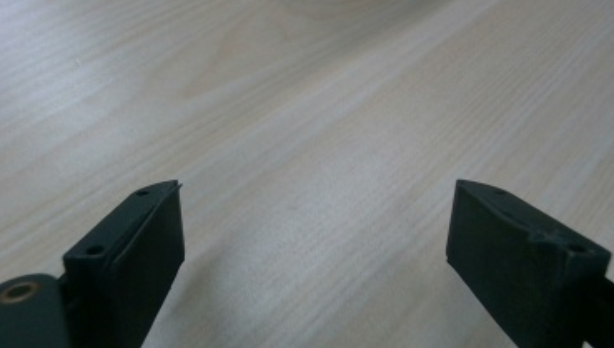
- What's the range from the camera to the surface at x=252, y=20?
Options: 18.4 cm | 12.4 cm
- 18.4 cm
- Report the depth value at the surface at x=386, y=297.
Options: 11.0 cm | 7.0 cm
- 11.0 cm
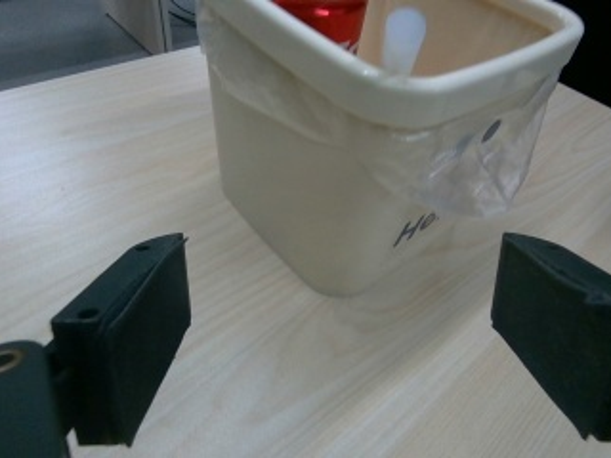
- What's the range from the camera to the surface at x=277, y=239?
Options: 40.5 cm | 17.1 cm | 26.4 cm
- 26.4 cm
- Report the depth value at the surface at x=522, y=386.
Options: 11.5 cm | 23.1 cm
- 23.1 cm
